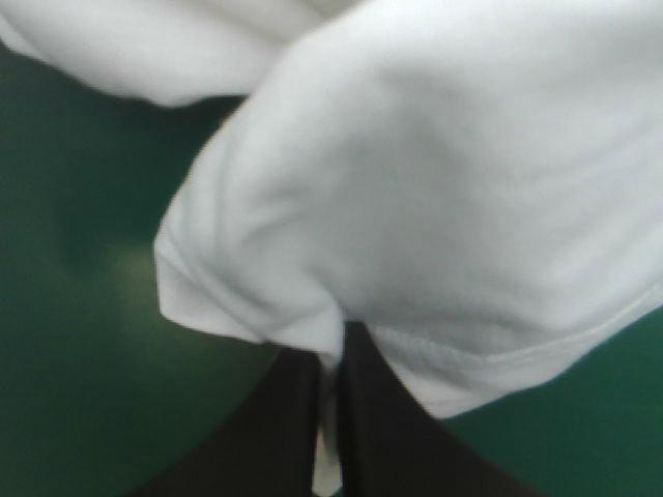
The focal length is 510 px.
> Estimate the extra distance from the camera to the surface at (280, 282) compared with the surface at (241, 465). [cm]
~4.3 cm
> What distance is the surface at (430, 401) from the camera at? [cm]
~12.1 cm
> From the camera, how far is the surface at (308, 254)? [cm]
~11.1 cm
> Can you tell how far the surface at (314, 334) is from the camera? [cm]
~10.6 cm
